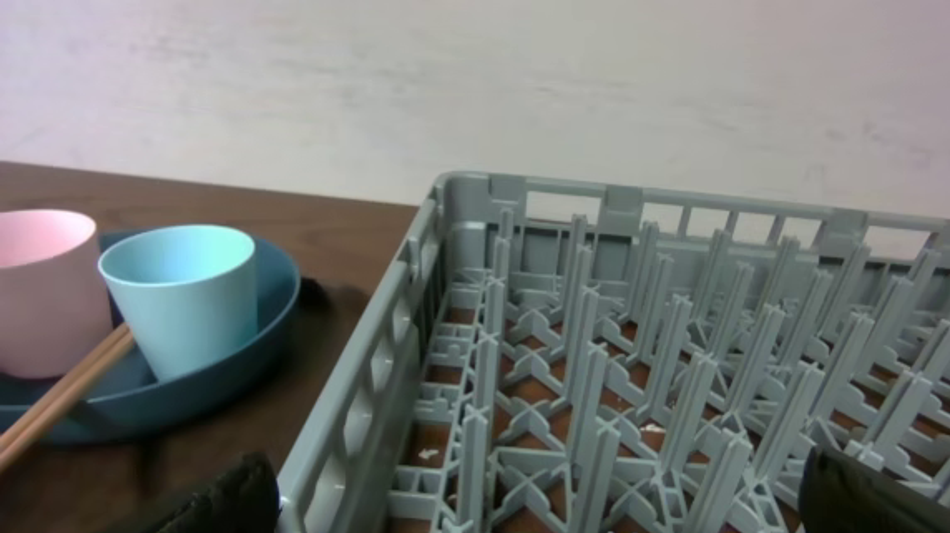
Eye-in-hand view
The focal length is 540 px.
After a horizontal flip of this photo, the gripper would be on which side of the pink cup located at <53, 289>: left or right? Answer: Left.
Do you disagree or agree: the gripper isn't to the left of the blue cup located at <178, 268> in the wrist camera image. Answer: Agree.
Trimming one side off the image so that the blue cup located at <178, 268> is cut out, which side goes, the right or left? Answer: Left.
